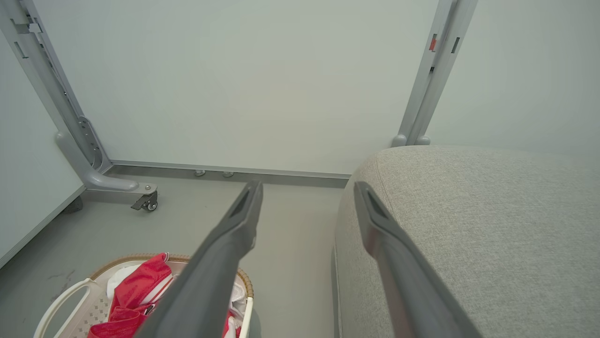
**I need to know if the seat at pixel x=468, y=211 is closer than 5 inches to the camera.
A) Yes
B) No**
B)

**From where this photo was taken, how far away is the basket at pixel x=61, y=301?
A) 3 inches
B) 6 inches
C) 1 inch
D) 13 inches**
D)

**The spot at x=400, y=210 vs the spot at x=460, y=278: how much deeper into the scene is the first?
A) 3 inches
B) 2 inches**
A)

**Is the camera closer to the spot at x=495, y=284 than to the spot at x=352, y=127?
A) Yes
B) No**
A)

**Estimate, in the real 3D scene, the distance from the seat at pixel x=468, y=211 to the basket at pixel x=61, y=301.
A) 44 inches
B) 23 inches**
B)

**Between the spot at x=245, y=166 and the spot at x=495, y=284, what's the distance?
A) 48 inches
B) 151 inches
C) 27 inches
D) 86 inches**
C)

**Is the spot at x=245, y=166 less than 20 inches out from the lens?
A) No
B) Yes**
A)

